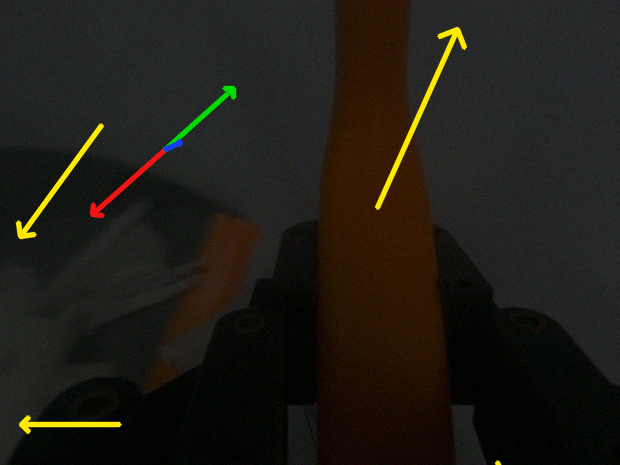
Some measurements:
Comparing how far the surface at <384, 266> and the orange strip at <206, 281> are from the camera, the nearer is the surface at <384, 266>.
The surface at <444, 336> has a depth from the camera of 8 centimeters.
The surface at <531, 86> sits 16 centimeters from the camera.
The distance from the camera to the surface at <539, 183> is 14 centimeters.
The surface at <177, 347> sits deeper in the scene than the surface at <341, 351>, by 8 centimeters.
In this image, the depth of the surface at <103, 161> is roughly 19 centimeters.
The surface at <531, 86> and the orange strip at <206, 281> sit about 14 centimeters from each other.
